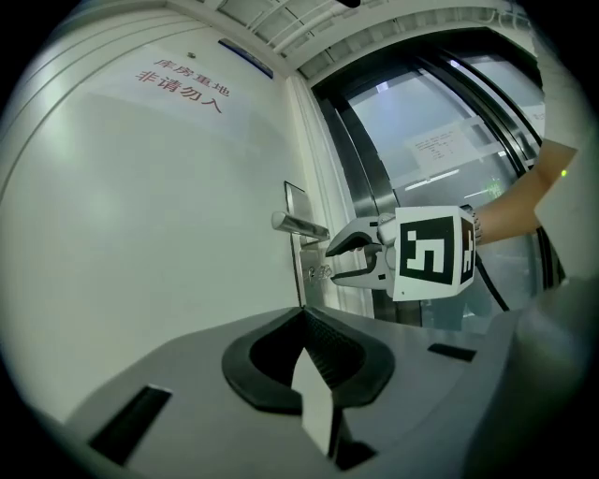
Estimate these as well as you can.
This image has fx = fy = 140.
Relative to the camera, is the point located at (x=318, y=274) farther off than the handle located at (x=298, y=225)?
yes
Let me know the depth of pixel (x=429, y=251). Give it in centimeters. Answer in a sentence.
The estimated depth of pixel (x=429, y=251) from the camera is 9.1 cm.
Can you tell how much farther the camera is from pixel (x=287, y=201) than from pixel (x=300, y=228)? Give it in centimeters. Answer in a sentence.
Measured from the camera, pixel (x=287, y=201) sits behind pixel (x=300, y=228) by 9.4 cm.
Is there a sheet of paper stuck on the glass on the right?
Yes, a white sheet with writing.
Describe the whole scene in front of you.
A large pale door with Chinese lettering and a metal lever handle fills the left side, with dark-framed glass panels to the right. A second gripper, carrying a black-and-white square marker, reaches in from the right near the door handle, with a person's arm behind it. The jaws of your own gripper are at the bottom of the view.
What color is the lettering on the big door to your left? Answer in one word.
Red
